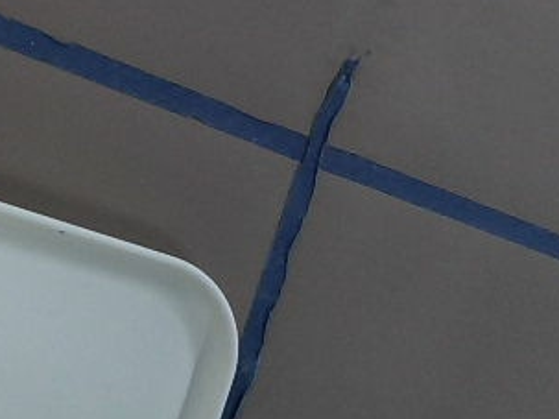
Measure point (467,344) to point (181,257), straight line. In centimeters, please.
The distance is about 12.7 cm.

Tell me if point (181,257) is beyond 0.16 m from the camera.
yes

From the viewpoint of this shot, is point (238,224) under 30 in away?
yes

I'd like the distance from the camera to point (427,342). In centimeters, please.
The depth is 34.7 cm.

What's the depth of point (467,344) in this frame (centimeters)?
I'd say 35.4 cm.

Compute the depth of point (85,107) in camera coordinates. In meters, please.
0.289 m or so.

